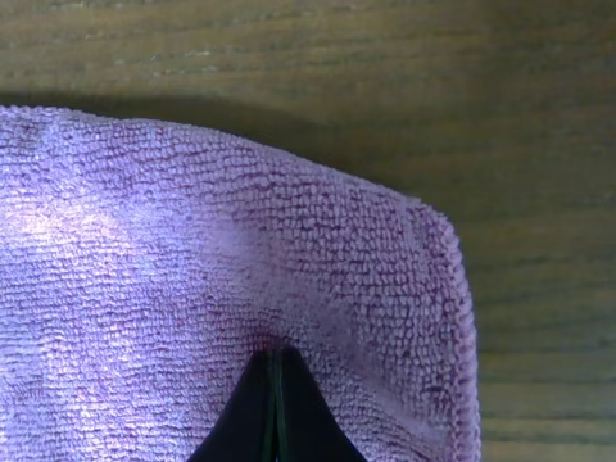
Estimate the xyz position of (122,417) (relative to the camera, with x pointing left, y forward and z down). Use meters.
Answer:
(0.046, 0.099, 0.046)

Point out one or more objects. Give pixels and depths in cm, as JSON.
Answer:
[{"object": "cloth", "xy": [119, 257], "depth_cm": 9.4}]

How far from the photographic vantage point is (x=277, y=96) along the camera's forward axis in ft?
0.309

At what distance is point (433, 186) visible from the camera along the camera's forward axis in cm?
9.5

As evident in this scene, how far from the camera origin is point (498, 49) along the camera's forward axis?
93 mm

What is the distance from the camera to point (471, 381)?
94 mm

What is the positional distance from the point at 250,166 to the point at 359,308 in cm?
3.9

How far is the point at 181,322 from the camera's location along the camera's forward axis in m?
0.096

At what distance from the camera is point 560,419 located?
0.323 ft

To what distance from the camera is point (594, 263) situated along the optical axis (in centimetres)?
9.6

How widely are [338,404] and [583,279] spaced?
0.061 metres

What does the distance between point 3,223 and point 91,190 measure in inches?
1.01

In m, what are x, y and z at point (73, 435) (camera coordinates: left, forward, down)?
(0.059, 0.099, 0.052)

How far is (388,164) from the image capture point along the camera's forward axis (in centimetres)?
9.5

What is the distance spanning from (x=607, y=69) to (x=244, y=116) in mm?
78
